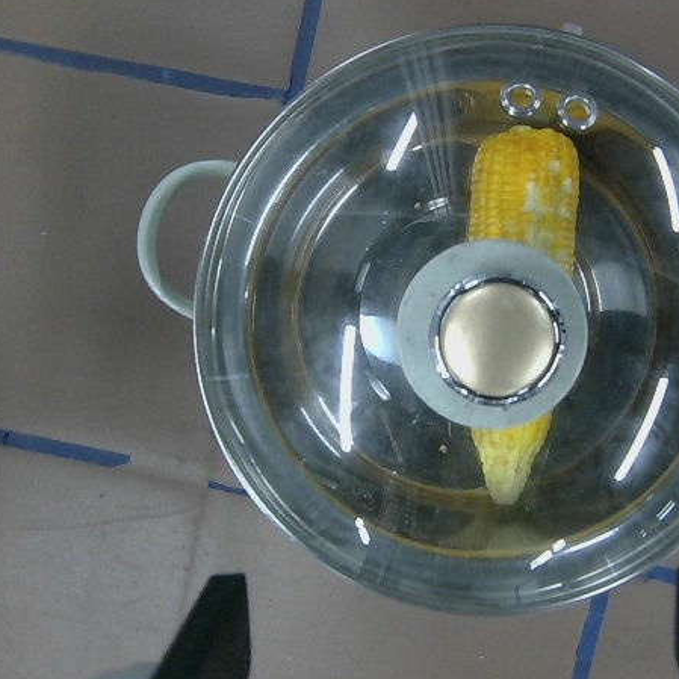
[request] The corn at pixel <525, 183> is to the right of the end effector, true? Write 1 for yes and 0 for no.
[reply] 1
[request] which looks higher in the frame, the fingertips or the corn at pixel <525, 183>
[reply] In the frame, the corn at pixel <525, 183> appears higher than the fingertips.
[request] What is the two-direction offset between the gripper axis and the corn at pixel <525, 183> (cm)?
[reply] To center the corn at pixel <525, 183> on the tool axis, the gripper moves 4.2 cm right and 10.6 cm up.
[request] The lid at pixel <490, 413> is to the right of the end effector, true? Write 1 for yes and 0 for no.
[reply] 1
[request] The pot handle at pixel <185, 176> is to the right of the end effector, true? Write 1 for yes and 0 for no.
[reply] 0
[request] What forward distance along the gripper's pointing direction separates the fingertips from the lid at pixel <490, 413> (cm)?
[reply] Roughly 9.5 cm.
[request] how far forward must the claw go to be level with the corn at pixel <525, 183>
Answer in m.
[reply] 0.173 m ahead.
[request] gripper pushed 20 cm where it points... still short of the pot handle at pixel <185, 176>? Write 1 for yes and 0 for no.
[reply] 0
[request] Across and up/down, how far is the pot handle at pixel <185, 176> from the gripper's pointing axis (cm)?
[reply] It's 10.6 cm left and 10.8 cm up in the gripper's frame.
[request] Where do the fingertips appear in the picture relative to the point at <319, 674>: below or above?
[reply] In the picture, the fingertips are above the point at <319, 674>.
